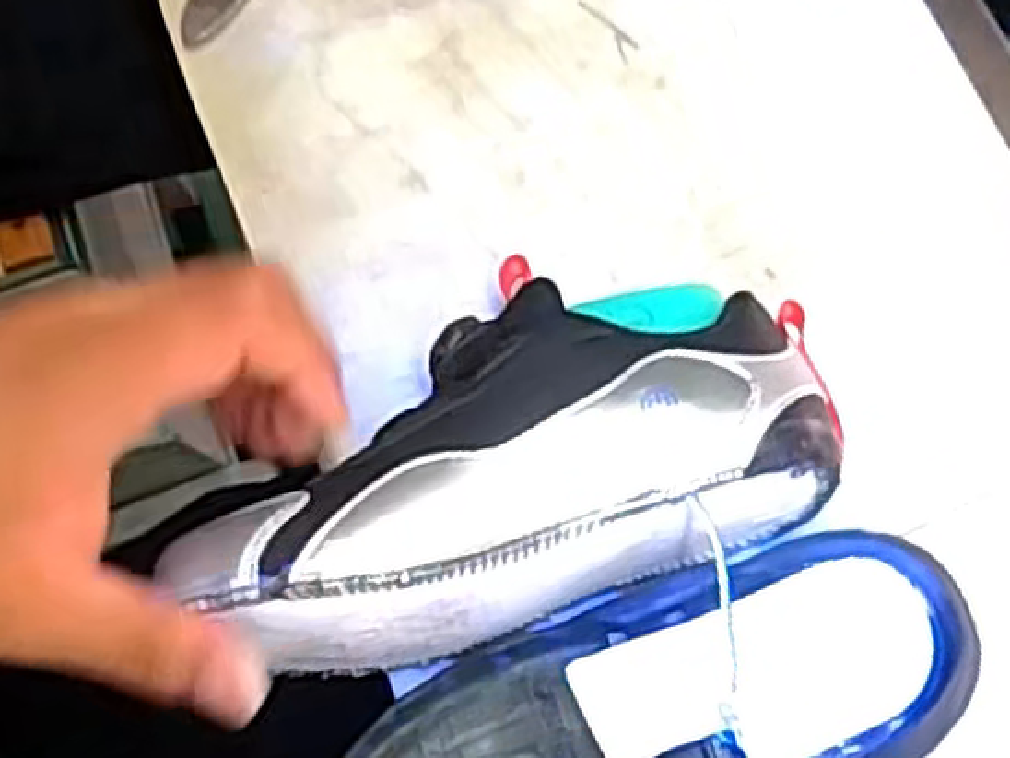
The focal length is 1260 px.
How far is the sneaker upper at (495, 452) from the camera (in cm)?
37.8
